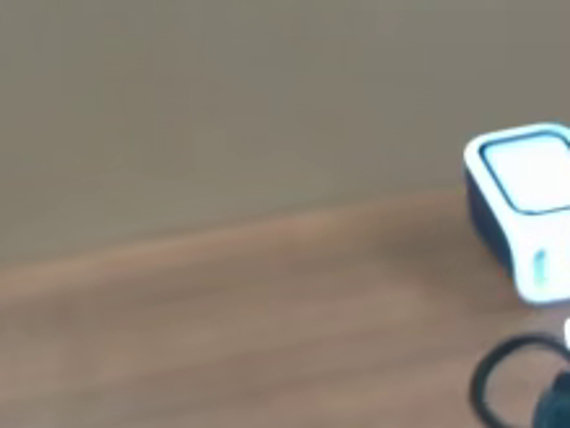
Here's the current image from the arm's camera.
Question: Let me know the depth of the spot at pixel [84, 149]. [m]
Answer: Roughly 0.766 m.

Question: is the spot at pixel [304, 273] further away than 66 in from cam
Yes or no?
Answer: no

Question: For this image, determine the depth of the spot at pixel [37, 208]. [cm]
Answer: I'd say 78.9 cm.

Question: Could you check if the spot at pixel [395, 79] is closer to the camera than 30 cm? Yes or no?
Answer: no

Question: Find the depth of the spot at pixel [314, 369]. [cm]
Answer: That's 64.6 cm.

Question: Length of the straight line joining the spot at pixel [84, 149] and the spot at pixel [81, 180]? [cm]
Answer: About 3.3 cm apart.

